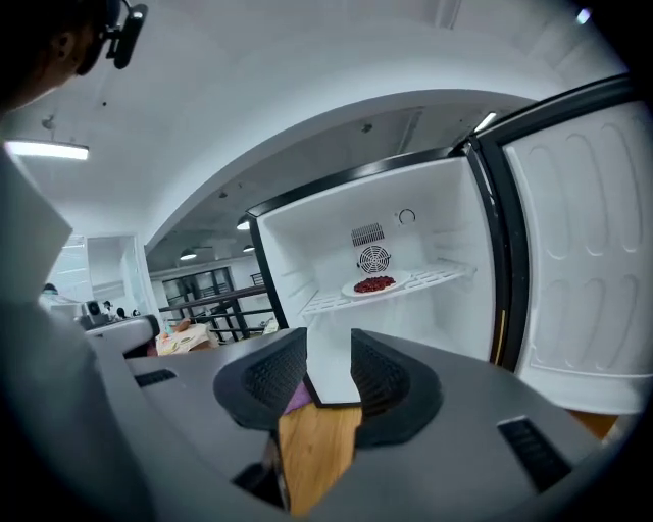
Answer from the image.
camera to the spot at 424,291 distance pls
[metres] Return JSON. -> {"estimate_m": 0.41}
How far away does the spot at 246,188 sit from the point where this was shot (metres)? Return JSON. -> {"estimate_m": 3.21}
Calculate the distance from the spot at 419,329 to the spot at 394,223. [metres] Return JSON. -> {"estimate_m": 0.33}
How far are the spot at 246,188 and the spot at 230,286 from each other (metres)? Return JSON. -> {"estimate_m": 4.72}
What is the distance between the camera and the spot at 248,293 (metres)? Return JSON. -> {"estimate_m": 1.31}
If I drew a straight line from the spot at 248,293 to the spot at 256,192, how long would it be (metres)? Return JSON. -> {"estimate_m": 3.10}
